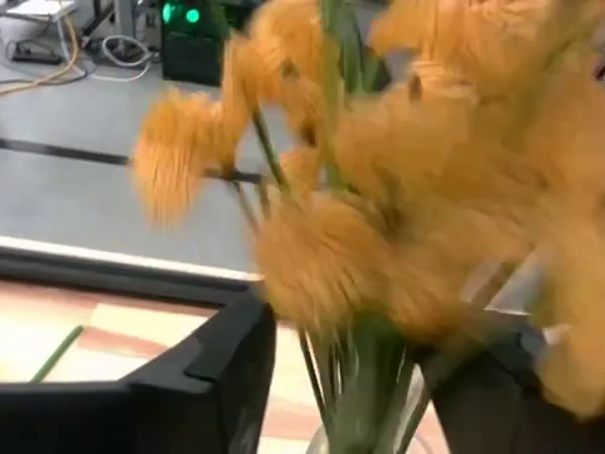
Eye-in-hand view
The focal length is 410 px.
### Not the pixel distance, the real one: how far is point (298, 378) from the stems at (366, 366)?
23.8 centimeters

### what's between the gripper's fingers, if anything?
looks like a bunch of green stems

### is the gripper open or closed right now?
it looks open, with a gap between the two dark fingers.

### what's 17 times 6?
102

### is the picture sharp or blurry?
blurry, especially up close

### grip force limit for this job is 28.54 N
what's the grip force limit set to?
28.54 N

